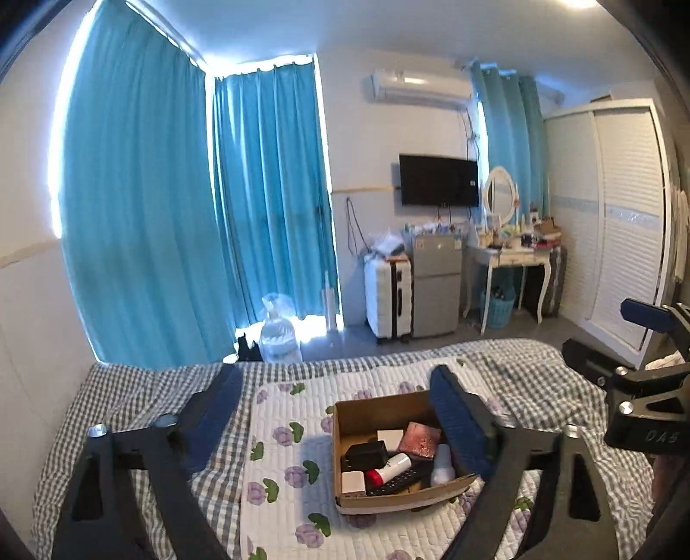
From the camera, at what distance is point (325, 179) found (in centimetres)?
198.6

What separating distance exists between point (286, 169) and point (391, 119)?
954 mm

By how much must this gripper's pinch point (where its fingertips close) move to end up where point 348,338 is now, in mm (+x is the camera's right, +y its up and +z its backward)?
(112, -325, -2044)

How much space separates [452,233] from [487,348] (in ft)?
4.336

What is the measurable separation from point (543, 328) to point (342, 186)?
2.117m

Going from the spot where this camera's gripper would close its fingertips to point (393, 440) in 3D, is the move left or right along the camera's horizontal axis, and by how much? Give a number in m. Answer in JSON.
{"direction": "right", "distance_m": 0.108}

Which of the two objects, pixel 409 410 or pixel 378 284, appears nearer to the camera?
pixel 409 410

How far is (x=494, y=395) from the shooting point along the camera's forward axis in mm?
505

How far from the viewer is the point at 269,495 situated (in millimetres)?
329

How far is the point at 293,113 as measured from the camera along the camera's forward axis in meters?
1.795

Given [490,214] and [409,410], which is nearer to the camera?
[409,410]

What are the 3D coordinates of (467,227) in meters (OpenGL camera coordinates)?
(1.142, 0.578, -2.027)

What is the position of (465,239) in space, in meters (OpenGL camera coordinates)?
(1.112, 0.473, -2.030)

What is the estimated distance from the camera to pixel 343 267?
86.46 inches

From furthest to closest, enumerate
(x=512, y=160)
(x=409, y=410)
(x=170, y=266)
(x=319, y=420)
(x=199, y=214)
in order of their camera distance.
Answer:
1. (x=512, y=160)
2. (x=199, y=214)
3. (x=170, y=266)
4. (x=319, y=420)
5. (x=409, y=410)

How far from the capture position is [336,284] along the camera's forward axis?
229.4 cm

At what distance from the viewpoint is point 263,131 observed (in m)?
1.827

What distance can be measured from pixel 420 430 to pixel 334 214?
6.085 feet

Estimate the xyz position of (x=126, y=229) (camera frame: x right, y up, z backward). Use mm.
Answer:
(-925, 289, -883)

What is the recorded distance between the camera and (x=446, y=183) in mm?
1888

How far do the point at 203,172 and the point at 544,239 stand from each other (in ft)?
9.092

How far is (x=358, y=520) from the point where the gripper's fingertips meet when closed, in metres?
0.378

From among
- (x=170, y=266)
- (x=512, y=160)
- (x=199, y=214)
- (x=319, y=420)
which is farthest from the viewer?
(x=512, y=160)

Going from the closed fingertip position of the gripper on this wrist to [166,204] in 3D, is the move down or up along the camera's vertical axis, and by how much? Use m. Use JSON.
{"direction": "up", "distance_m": 0.531}

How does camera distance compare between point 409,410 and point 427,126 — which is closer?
point 409,410

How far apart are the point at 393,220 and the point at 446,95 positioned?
122.6 centimetres

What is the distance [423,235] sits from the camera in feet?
5.703
